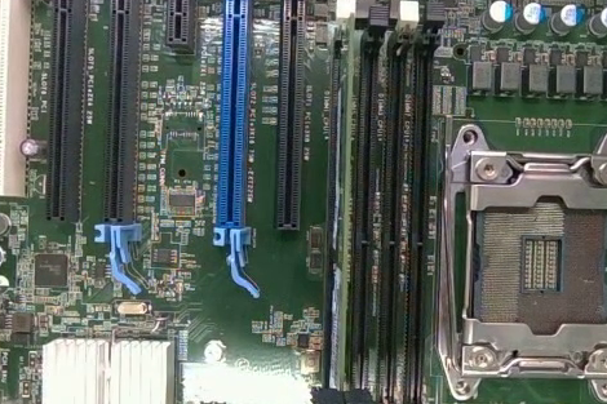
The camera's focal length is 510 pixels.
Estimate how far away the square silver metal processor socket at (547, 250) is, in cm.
19.2
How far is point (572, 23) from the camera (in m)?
0.186
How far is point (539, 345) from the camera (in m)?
0.189
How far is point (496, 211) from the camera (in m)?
0.190
